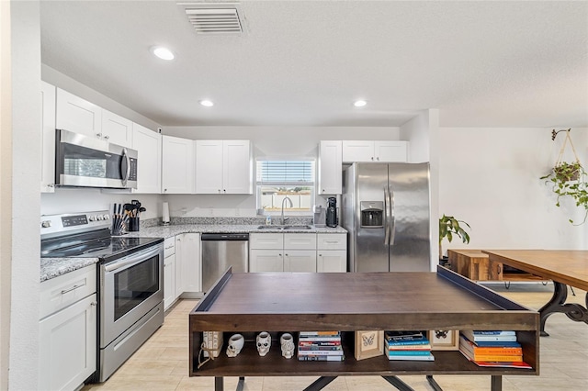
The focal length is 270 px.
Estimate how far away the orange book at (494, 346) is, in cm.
118.2
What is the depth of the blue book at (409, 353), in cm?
123.8
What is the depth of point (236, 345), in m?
1.245
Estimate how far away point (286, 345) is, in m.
1.247
